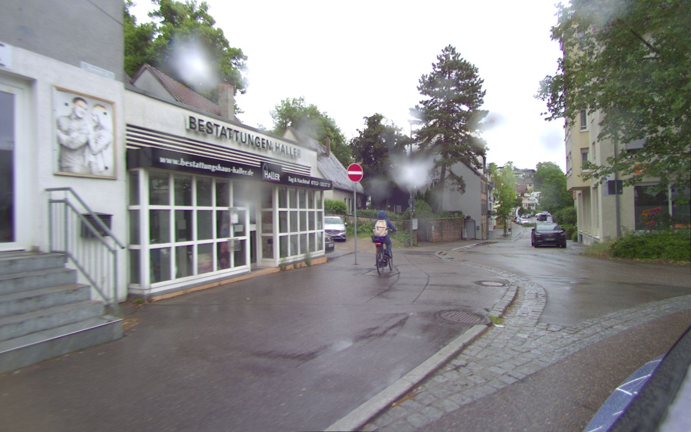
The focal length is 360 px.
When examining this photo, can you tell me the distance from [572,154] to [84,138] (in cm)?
2941

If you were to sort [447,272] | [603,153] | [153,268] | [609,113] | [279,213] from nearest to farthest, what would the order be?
1. [153,268]
2. [447,272]
3. [279,213]
4. [609,113]
5. [603,153]

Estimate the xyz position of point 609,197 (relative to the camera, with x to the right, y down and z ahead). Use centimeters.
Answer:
(1484, -75, 1976)

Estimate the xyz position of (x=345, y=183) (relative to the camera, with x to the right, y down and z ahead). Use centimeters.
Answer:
(52, -308, 4056)

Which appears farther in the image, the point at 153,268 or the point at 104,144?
the point at 153,268

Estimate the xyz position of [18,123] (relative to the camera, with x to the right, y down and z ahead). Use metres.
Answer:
(-4.53, -1.19, 5.01)

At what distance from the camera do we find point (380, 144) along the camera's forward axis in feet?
120

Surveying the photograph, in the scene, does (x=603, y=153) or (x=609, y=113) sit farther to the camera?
(x=603, y=153)

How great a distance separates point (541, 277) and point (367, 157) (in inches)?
1212

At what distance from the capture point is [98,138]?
19.1ft

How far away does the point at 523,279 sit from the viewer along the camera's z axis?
8973mm

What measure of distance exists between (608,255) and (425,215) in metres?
16.1

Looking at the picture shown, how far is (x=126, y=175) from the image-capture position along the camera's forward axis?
6.30 metres

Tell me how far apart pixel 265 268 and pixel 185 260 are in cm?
225

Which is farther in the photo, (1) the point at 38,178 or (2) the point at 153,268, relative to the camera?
(2) the point at 153,268

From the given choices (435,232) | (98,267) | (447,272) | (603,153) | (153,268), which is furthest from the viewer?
(435,232)

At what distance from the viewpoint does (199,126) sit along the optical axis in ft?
25.3

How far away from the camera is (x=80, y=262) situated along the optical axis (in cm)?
550

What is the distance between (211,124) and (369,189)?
30616mm

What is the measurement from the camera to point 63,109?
5348 millimetres

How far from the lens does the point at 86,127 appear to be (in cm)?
565

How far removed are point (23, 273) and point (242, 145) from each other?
5.50 metres

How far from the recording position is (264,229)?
10396 mm
